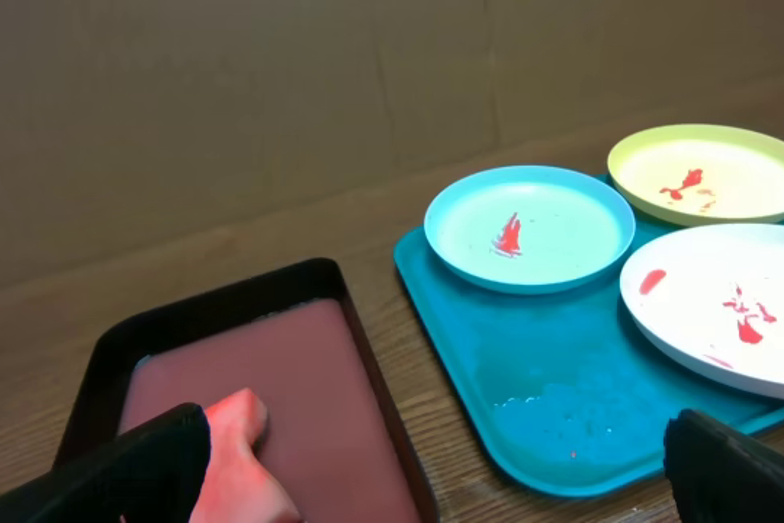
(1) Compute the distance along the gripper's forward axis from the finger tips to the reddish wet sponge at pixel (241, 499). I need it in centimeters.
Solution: around 9.0 centimeters
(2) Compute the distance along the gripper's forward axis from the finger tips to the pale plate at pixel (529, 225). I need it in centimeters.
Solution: around 34.3 centimeters
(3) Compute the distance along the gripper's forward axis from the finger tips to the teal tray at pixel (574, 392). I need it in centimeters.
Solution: around 16.0 centimeters
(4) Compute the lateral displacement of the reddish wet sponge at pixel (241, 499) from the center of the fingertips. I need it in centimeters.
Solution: 10.0 centimeters to the left
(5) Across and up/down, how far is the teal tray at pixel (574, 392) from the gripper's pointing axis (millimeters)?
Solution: 86 millimeters to the right, 132 millimeters down
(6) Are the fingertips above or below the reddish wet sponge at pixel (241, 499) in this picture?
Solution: above
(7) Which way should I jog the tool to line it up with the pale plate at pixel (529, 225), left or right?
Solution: right
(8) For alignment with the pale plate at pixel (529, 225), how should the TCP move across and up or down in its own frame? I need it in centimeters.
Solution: 8.4 centimeters to the right, 9.2 centimeters down
